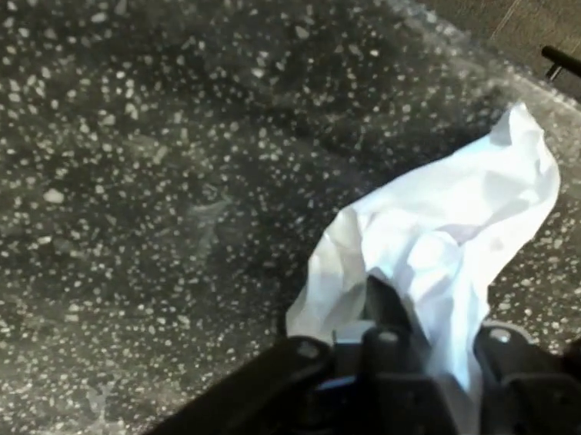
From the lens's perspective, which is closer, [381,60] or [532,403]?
[532,403]

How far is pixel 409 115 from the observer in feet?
0.516

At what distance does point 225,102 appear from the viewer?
0.157 meters

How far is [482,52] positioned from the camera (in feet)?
0.491

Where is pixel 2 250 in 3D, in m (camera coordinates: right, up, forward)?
(-0.091, -0.011, 0.182)

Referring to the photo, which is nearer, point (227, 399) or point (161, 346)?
point (227, 399)

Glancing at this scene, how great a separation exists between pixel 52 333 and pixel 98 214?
0.174 ft

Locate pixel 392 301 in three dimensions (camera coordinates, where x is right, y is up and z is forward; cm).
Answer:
(2.7, -2.2, 14.6)

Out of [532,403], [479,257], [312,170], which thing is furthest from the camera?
[312,170]

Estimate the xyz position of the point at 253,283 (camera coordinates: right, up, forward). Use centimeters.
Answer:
(-1.2, -2.2, 18.6)

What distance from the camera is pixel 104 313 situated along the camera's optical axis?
0.193 meters

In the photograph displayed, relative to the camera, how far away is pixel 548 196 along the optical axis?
142 millimetres

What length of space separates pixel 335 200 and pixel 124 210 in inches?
2.54

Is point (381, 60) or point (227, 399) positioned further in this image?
point (381, 60)

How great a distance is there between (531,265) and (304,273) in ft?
0.242

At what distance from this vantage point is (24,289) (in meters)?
0.189

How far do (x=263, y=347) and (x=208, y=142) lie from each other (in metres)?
0.078

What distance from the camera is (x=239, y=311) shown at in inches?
7.55

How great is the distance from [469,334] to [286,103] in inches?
3.05

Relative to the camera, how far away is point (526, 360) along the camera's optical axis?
0.116 m

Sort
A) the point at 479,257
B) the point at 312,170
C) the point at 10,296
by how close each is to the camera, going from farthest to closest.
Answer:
the point at 10,296, the point at 312,170, the point at 479,257

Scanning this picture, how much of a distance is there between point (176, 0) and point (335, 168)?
62 millimetres

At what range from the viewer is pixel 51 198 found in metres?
0.173
